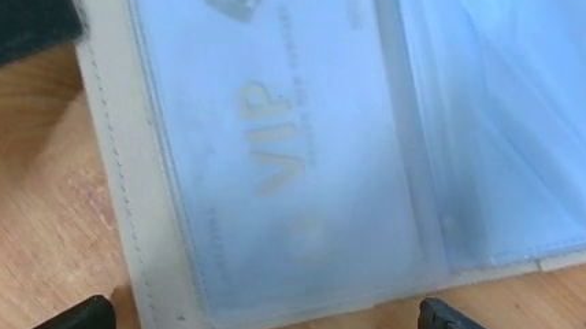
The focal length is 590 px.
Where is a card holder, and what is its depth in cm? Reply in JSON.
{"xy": [416, 110], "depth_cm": 14.6}
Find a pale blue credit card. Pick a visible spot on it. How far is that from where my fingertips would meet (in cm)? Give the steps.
Where the fingertips would meet: at (264, 315), depth ≈ 14.9 cm
Pale blue credit card: at (256, 22), depth ≈ 14.2 cm
Ahead = object depth − fingertip depth = 14.2 − 14.9 = -0.7 cm
Right of the fingertips ≈ -0.2 cm
Down from the fingertips ≈ -7.1 cm
Total distance = √(ahead² + right² + down²) = √((-0.7)² + (-0.2)² + (-7.1)²) = 7.1 cm
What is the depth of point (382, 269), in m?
0.148
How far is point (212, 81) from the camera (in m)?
0.142
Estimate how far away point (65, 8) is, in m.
0.129
